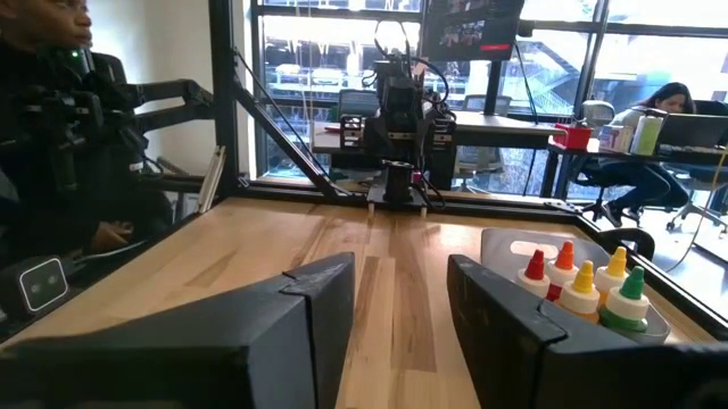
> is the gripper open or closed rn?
It's open
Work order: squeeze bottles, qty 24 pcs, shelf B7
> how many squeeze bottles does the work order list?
The work order lists 24 pcs of squeeze bottles.
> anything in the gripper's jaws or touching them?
No, the jaws are empty and there's nothing between them.
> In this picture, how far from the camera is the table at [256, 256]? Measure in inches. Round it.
21 inches
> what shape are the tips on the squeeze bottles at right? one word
Conical
